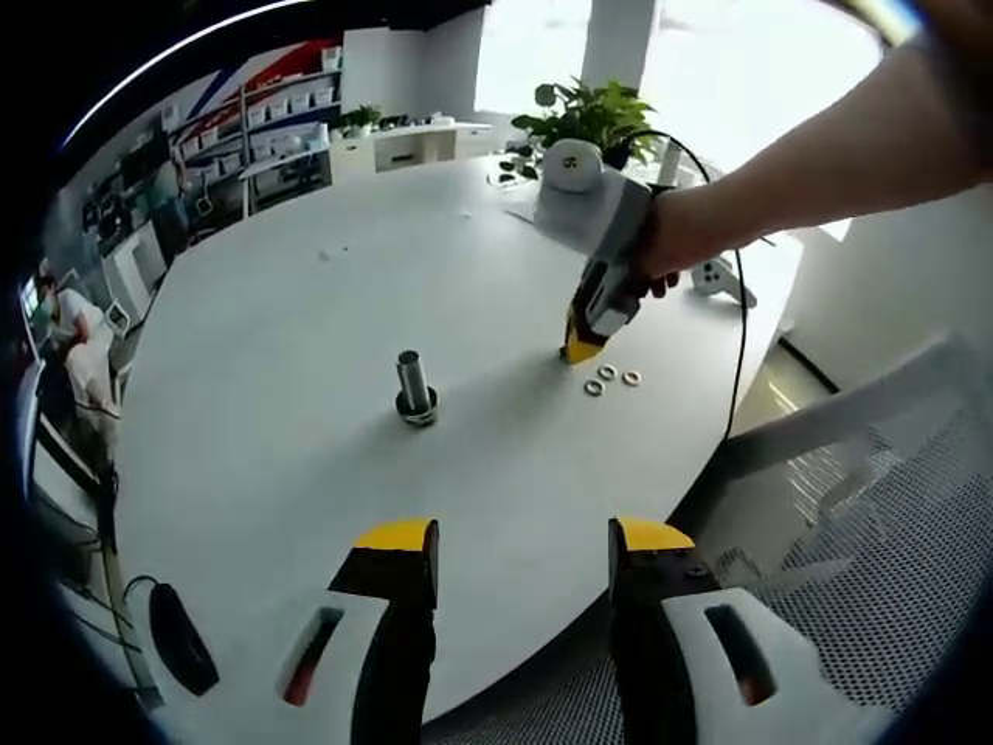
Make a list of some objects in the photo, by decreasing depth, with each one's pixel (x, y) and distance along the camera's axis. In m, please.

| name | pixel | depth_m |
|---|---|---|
| white cabinet | [477, 142] | 2.773 |
| green potted plant | [360, 120] | 2.295 |
| white cabinet | [351, 159] | 2.184 |
| green potted plant | [607, 117] | 0.644 |
| white game controller | [712, 277] | 0.469 |

